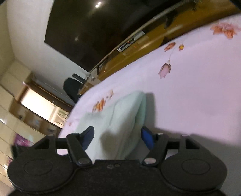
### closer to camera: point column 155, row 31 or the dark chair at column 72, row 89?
That would be point column 155, row 31.

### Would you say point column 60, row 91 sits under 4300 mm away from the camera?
yep

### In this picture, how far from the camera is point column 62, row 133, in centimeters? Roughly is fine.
59 cm, roughly.

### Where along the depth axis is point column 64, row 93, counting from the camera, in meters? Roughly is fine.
Close to 2.67 m.

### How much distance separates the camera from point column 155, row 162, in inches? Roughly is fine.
2 in.

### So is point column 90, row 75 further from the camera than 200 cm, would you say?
nope

